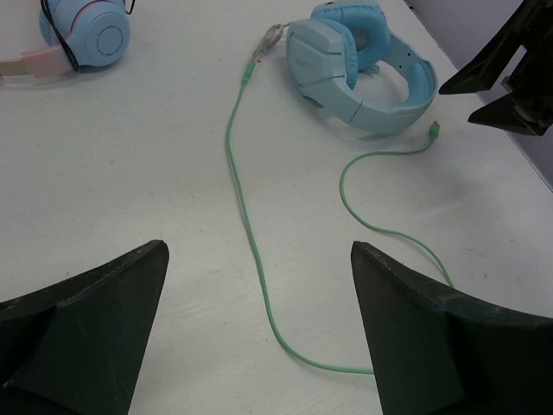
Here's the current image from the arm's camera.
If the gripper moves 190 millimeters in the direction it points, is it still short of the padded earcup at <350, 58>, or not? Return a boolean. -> true
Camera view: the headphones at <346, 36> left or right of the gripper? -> right
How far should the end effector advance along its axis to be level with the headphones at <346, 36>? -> roughly 33.3 centimeters
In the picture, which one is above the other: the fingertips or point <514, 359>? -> the fingertips
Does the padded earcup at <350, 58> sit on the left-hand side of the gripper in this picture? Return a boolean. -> false
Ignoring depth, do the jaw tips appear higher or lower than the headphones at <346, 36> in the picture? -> lower
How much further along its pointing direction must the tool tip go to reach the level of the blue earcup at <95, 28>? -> roughly 27.6 centimeters
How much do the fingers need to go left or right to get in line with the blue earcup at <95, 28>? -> left by 17.4 centimeters
